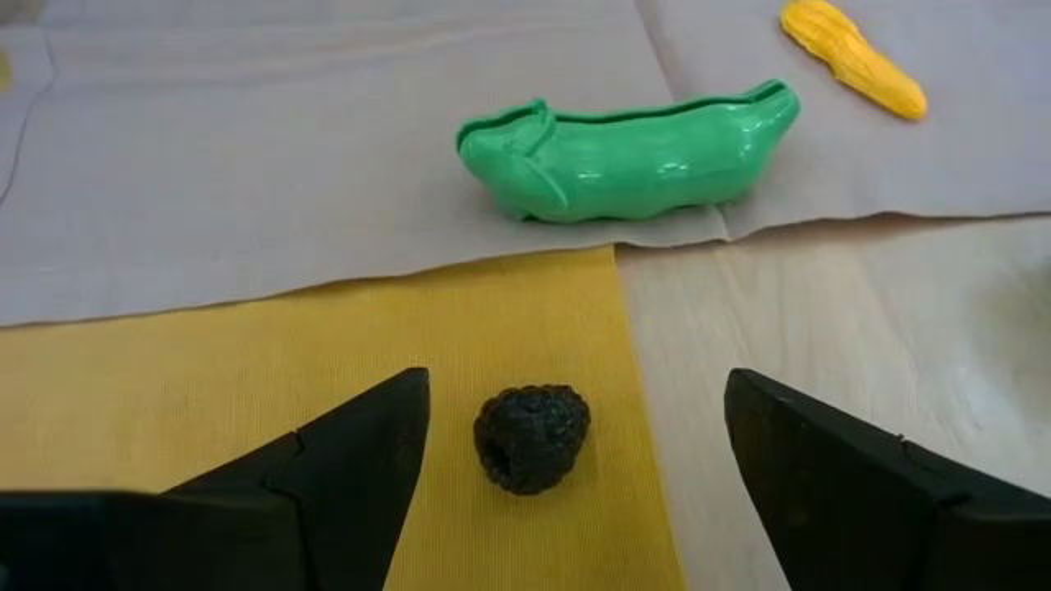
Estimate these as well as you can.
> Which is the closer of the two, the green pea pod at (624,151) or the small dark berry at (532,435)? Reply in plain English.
The green pea pod at (624,151) and the small dark berry at (532,435) differ in depth, and the closer of them is the small dark berry.
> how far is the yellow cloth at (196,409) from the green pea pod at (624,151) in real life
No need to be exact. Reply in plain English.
As the crow flies, the green pea pod at (624,151) to the yellow cloth at (196,409) is 13 cm.
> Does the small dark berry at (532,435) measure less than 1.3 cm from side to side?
Nope
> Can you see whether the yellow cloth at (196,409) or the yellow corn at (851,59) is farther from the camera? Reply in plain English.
Checking the yellow cloth at (196,409) against the yellow corn at (851,59), the farther from the camera turns out to be the yellow corn.
